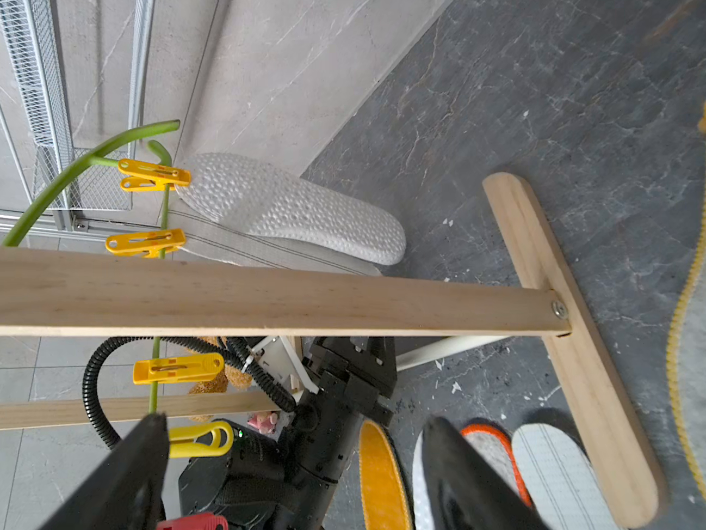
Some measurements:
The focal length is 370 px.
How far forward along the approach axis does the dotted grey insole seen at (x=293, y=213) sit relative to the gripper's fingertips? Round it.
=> Approx. 22 cm.
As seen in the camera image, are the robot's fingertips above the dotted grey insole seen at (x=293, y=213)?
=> No.
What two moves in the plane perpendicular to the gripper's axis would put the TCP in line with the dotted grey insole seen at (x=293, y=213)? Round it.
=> Left 1 cm / down 4 cm.
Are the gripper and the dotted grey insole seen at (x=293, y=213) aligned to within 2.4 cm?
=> No
